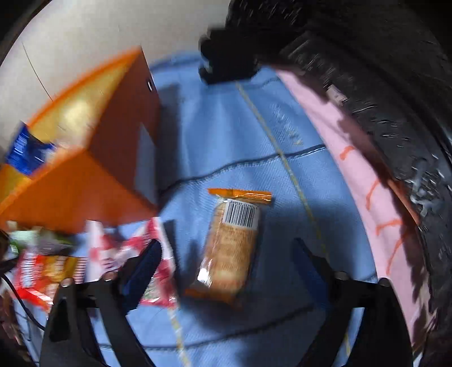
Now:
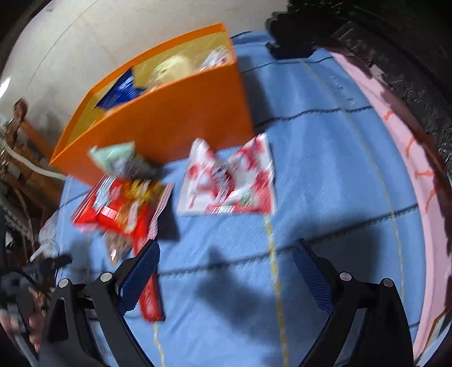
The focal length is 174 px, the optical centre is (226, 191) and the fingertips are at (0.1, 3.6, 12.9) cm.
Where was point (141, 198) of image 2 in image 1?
[57, 279]
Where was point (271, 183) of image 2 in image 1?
[173, 274]
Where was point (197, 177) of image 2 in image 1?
[99, 259]
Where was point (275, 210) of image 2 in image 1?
[179, 305]
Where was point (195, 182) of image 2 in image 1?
[98, 263]
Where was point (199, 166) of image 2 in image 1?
[98, 249]
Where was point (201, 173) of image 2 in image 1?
[101, 256]
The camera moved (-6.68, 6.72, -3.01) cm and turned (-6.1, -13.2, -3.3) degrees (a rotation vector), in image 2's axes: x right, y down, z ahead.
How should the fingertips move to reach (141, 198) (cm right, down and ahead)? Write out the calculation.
In image 1: (57, 279)
Lens distortion: too large to triangulate
Depth ≈ 18.4 cm
Right of the camera ≈ -9.9 cm
Down from the camera ≈ 0.8 cm
From the fingertips = (right, down, depth) − fingertips = (-9.9, 0.8, 18.4) − (0.1, 3.6, 12.9) = (-10.0, -2.8, 5.5) cm
Between the fingers? no
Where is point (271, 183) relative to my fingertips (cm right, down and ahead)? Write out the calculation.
In image 1: (173, 274)
Lens distortion: too large to triangulate
Depth ≈ 18.3 cm
Right of the camera = (x − centre x) × depth ÷ focal length = (271 − 226) × 18.3 ÷ 174 = 4.7 cm
Down from the camera = (y − centre y) × depth ÷ focal length = (183 − 191) × 18.3 ÷ 174 = -0.8 cm
From the fingertips = (right, down, depth) − fingertips = (4.7, -0.8, 18.3) − (0.1, 3.6, 12.9) = (4.6, -4.4, 5.4) cm
Between the fingers? no
